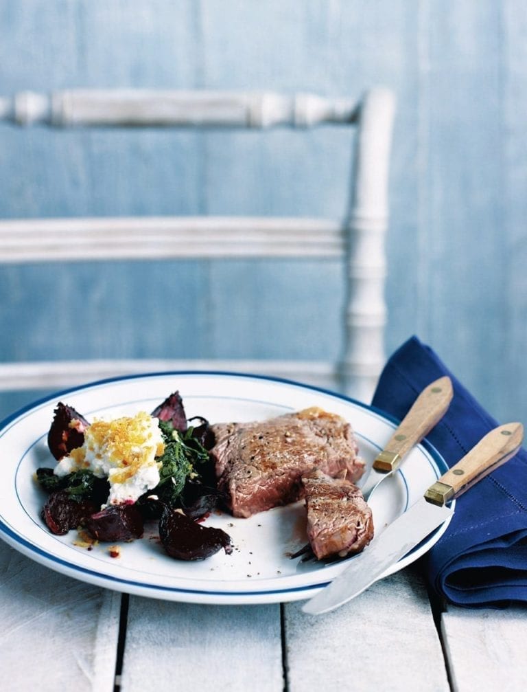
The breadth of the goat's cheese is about 6cm.
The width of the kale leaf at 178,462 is 3cm.
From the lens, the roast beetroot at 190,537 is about 75cm away.
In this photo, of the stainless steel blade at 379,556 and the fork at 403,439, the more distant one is the fork.
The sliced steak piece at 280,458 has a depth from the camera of 83cm.
